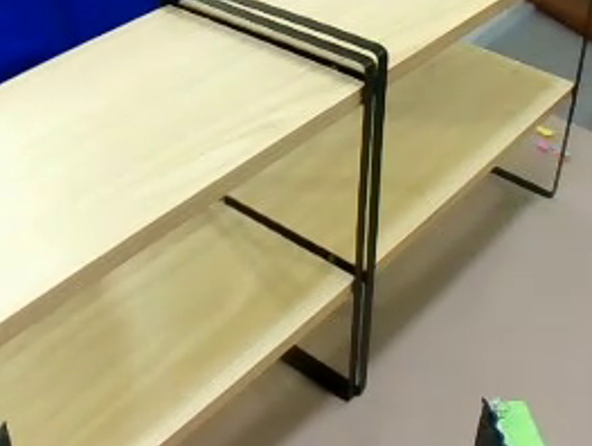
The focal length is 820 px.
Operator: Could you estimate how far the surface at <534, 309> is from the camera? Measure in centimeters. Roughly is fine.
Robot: 84 centimeters, roughly.
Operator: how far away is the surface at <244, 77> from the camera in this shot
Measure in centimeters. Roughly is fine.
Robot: Estimated at 54 centimeters.
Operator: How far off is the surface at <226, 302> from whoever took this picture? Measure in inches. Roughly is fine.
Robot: It's roughly 25 inches from the lens.
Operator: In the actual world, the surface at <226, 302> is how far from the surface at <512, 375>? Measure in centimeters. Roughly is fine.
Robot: I get 32 centimeters.
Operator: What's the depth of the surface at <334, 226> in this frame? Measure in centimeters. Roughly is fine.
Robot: Its depth is about 70 centimeters.
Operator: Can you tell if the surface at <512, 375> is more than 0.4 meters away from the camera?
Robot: Yes
